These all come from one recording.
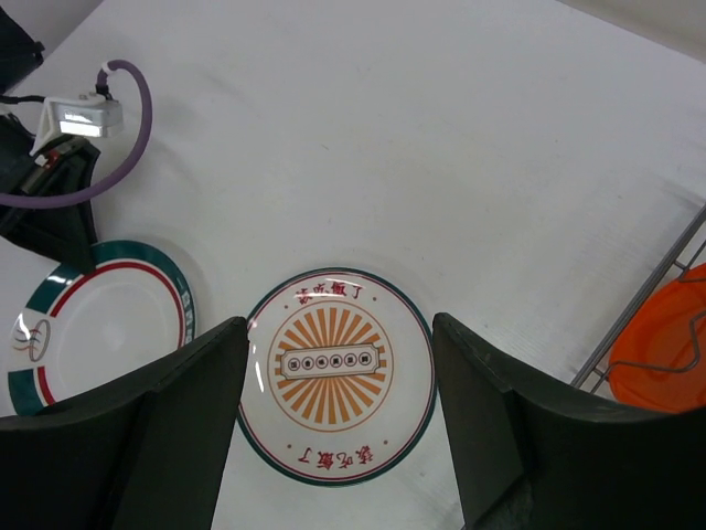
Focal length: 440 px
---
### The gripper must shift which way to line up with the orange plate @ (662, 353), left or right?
right

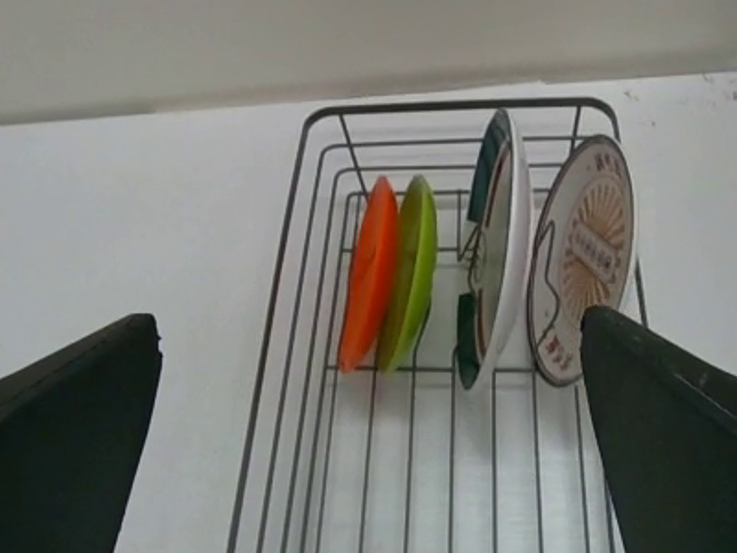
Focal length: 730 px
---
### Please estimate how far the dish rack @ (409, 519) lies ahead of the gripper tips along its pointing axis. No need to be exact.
9 cm

